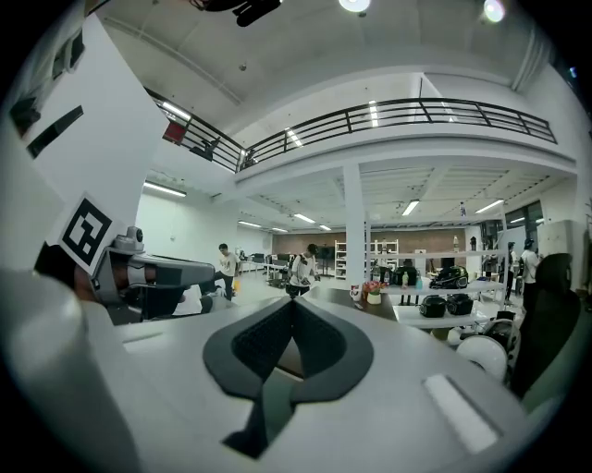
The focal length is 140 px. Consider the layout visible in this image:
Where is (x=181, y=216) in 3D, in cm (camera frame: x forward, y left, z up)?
(277.8, 270.2, 41.4)

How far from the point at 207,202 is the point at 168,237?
135.4 cm

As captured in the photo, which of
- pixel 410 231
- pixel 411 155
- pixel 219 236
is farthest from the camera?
pixel 410 231

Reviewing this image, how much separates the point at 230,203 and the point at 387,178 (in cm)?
409.0

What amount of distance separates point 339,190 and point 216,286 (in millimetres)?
3593

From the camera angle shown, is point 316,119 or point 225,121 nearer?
point 316,119

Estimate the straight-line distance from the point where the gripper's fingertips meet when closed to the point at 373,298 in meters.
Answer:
1.154

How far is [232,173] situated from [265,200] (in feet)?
3.821

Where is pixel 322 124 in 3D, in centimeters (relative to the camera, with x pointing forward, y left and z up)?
(204.3, -47.5, 191.9)

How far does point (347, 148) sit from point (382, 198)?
204.3cm

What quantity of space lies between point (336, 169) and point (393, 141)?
0.824 m

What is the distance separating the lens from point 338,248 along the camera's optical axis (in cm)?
584.5

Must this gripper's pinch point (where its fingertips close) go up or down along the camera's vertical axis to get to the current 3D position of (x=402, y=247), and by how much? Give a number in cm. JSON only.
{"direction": "down", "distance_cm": 47.3}

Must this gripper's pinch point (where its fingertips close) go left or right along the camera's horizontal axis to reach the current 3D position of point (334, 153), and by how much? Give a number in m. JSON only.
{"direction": "right", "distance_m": 0.538}

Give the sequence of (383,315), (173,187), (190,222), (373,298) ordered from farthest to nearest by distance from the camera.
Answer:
(190,222) → (173,187) → (373,298) → (383,315)

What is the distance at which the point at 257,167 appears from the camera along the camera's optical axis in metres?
2.298

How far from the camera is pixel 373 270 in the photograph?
1.503 metres

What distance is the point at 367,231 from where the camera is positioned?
151.1 centimetres

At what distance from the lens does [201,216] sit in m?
3.215

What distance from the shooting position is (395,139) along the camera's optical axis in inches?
50.59

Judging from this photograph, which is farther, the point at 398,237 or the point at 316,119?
the point at 398,237

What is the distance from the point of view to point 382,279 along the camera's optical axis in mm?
1454

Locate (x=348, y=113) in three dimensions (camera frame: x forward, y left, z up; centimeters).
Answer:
(181.4, -88.7, 202.4)

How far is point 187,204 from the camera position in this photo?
2880 mm

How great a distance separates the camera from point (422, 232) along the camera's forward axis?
14.329 feet

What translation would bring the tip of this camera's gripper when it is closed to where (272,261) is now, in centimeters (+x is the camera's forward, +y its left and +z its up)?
(532.7, 89.7, -106.0)

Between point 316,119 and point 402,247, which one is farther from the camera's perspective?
point 402,247
